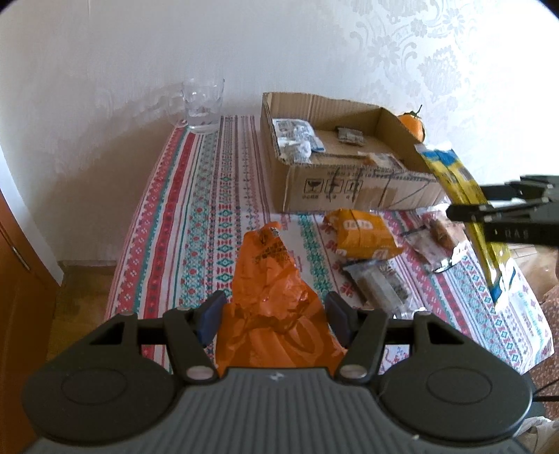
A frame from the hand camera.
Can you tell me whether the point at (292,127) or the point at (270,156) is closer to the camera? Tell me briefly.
It looks like the point at (270,156) is nearer.

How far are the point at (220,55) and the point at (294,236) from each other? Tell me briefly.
approx 383 mm

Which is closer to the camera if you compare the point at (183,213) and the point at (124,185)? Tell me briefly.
The point at (183,213), it seems.

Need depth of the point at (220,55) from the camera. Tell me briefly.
It's about 402 mm away.

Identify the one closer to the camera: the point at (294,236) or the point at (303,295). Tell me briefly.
The point at (303,295), I think.

